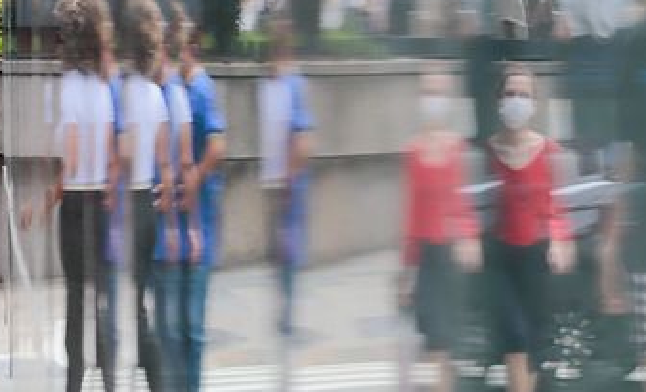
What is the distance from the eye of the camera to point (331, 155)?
3.46 m

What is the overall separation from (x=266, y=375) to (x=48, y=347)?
3155 mm

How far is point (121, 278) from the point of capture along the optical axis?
435cm

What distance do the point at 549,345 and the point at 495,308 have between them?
0.07m

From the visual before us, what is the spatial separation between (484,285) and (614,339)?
127 millimetres

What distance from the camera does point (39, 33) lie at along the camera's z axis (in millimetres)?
7997

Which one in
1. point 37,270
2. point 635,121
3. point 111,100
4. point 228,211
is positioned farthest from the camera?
point 37,270

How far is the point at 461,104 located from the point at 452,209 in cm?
9

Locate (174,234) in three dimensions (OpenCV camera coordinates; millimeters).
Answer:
(-146, 38, 3994)

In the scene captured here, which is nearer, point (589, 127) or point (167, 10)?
point (589, 127)

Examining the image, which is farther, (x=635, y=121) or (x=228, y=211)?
(x=228, y=211)

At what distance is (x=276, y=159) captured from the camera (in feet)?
11.8

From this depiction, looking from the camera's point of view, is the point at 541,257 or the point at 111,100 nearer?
the point at 541,257

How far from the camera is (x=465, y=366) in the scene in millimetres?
3176

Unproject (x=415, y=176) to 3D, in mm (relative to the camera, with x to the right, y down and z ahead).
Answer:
(74, -15, 3216)

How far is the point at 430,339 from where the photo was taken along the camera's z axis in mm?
3215

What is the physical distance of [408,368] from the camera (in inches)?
128

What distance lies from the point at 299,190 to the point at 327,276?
10 cm

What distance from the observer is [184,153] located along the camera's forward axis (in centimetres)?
395

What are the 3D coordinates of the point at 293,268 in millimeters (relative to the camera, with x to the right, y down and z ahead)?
(-26, 63, 3510)

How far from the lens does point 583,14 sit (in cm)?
304

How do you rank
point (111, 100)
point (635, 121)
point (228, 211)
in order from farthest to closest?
point (111, 100) → point (228, 211) → point (635, 121)

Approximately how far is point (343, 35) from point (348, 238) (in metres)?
0.17
